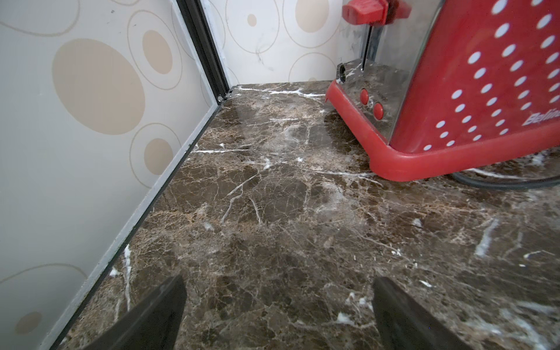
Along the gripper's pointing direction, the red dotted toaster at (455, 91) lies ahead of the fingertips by 8.4 centimeters.
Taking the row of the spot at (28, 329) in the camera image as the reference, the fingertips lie above it.
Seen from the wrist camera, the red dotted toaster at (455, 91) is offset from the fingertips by 12.4 centimeters right.
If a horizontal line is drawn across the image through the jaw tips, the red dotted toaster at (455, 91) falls above it.
